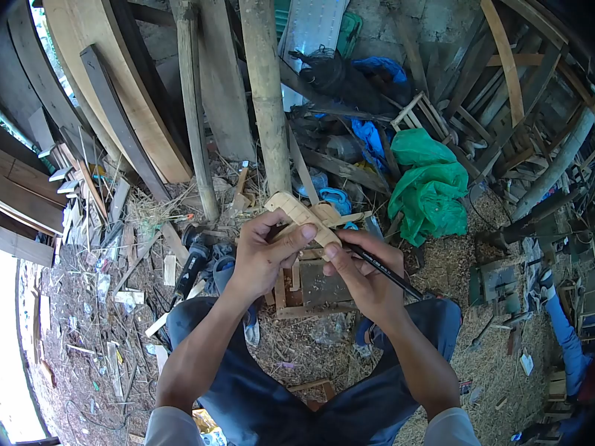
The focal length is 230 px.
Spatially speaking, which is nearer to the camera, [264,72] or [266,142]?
[264,72]

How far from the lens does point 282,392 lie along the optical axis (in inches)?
15.11

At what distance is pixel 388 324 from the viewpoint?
22.3 centimetres

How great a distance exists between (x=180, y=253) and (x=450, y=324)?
89.0 centimetres

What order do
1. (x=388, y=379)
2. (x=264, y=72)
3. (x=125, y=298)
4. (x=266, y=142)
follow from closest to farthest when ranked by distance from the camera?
(x=388, y=379) < (x=264, y=72) < (x=266, y=142) < (x=125, y=298)

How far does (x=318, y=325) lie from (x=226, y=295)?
607 mm

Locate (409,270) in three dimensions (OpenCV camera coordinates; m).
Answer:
(0.423, 0.176, 0.780)

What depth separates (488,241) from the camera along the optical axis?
0.692 m

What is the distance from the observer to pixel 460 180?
66.1cm

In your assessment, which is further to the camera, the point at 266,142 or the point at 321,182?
the point at 321,182

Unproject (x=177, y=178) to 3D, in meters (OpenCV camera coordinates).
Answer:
(-0.543, -0.205, 0.926)

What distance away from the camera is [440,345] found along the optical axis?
0.940 ft

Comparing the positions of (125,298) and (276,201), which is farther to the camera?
(125,298)

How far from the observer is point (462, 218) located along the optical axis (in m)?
0.692

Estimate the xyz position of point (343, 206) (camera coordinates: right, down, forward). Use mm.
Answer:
(165, -58, 818)

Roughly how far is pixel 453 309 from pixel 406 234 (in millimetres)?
430

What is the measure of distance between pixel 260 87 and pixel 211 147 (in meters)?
0.537

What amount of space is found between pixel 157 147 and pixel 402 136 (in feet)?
3.042

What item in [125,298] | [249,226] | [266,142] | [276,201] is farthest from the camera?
[125,298]

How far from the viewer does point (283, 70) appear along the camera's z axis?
749 mm

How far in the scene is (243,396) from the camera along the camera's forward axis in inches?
12.15

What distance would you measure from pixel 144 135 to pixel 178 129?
8.23 inches

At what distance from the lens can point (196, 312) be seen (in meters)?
0.324
